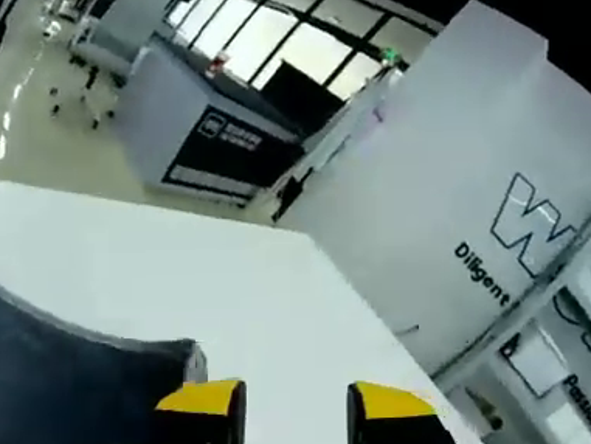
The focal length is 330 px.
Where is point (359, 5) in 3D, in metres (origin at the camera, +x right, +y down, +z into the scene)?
(0.759, -2.578, 3.255)

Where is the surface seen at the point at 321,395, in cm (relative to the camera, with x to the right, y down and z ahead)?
(3.2, 20.6, 35.5)

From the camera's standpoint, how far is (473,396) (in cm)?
175.5

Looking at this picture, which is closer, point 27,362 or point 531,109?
point 27,362

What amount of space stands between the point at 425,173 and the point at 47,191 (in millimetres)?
2237

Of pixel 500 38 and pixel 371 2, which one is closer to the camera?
pixel 500 38

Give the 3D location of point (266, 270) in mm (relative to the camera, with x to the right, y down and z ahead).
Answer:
(-46, 76, 510)

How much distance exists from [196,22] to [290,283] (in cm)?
593.1

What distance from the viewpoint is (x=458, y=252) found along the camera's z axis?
206.5cm

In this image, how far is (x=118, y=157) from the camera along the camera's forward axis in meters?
1.964

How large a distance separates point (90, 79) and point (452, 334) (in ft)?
10.943

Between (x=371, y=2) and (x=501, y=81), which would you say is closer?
(x=501, y=81)

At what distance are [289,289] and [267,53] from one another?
13.698 ft

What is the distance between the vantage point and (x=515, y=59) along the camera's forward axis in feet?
5.810

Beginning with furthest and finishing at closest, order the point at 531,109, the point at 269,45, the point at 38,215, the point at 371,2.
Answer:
the point at 269,45 > the point at 371,2 > the point at 531,109 > the point at 38,215

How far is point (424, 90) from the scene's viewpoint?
2.122m

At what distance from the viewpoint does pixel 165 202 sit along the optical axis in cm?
193.2

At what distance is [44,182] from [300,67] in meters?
3.137

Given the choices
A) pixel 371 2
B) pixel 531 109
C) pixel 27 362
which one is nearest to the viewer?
pixel 27 362

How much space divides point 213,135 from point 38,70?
205.6cm

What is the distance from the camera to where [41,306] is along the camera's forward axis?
204 mm

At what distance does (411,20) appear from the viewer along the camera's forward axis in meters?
2.900

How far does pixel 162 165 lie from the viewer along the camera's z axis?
1.853m
